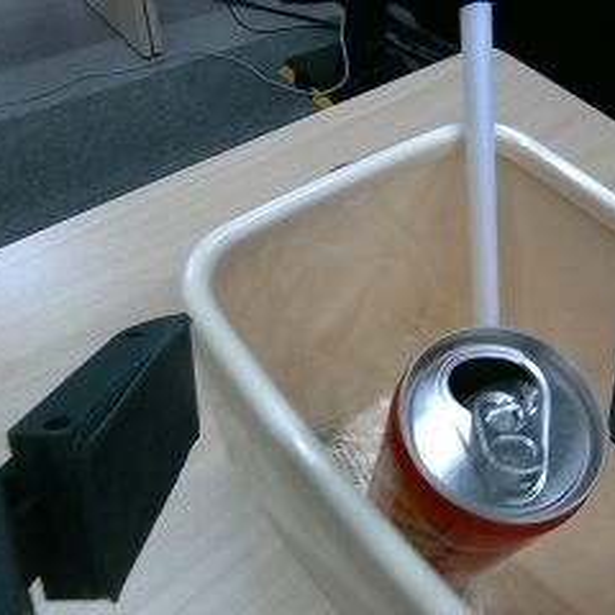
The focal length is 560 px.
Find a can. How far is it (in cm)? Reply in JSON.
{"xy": [490, 459], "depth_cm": 13.7}
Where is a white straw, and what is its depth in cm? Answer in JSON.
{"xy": [483, 206], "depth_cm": 21.5}
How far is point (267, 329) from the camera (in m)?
0.217
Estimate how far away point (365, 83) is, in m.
1.540
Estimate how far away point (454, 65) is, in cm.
52.4
